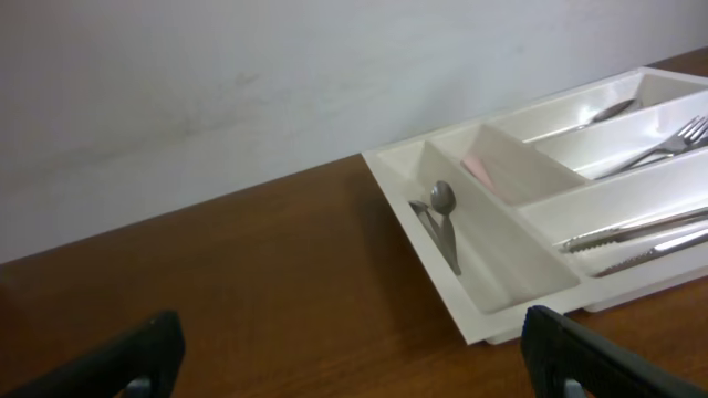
Operator: How far past the fingertips, in the pointing direction, is the spoon located at column 444, row 200? Answer in mm. Format: JSON
Robot: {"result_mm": 308}
Operator: What's the sideways correction so the jaws line up with the spoon located at column 444, row 200? Answer in mm. Format: JSON Positive means right.
Robot: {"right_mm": 104}
